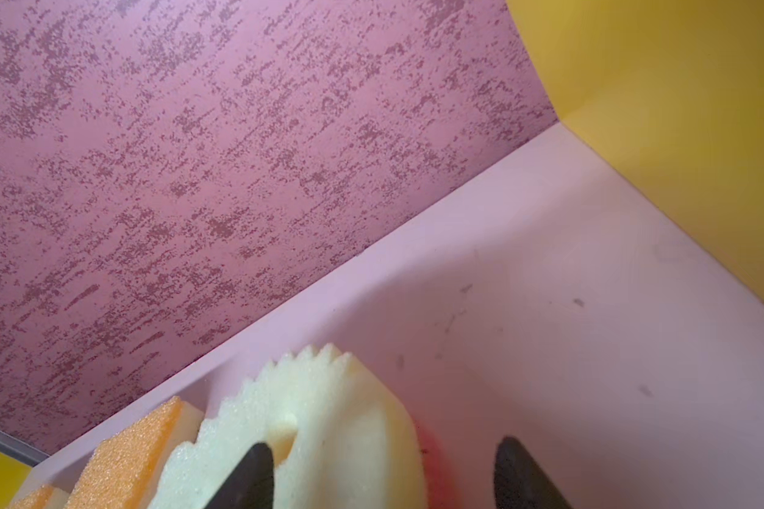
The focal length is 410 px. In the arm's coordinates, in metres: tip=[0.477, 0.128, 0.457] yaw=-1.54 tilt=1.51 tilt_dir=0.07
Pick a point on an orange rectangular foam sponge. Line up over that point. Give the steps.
Orange rectangular foam sponge: at (111, 494)
Where the gripper would land: (394, 480)
Offset right in the image ≈ -0.168 m
Offset up in the image ≈ 0.055 m (as if seen from straight overhead; perspective puts the point's pixel below the landing spot)
Image right, in the arm's axes = (cos(yaw), sin(yaw)) = (cos(-1.54), sin(-1.54)) = (0.031, -1.000)
Image up, in the arm's axes = (-sin(yaw), cos(yaw)) = (1.000, 0.031)
Move = offset right · image right + offset up · image up = -0.168 · (0.031, -1.000) + 0.055 · (1.000, 0.031) = (0.050, 0.170) m
New position = tip + move = (0.477, 0.128) + (0.050, 0.170) = (0.527, 0.298) m
Length of the move = √(0.050² + 0.170²) = 0.177 m
Lined up to begin with (within 0.02 m)? 0.177 ≥ 0.02, so no
